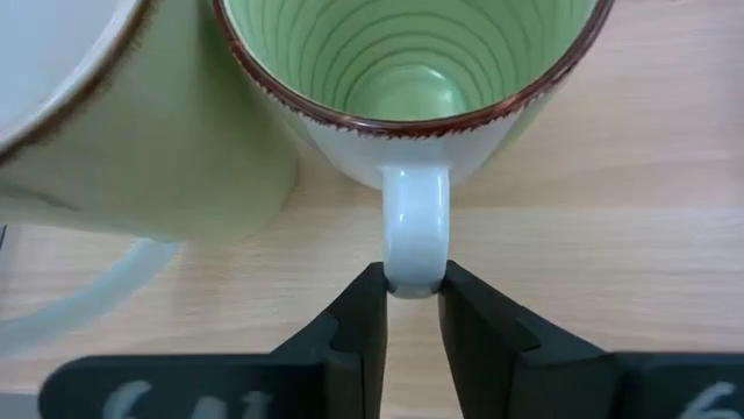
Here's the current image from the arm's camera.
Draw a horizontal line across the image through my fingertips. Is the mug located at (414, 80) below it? No.
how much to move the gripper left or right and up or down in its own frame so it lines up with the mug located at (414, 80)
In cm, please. 0.5 cm right, 5.4 cm up.
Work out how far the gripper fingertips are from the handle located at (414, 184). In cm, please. Roughly 3.8 cm.
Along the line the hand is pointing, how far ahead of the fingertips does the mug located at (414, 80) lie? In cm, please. Roughly 6.4 cm.
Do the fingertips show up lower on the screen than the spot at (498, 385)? No.
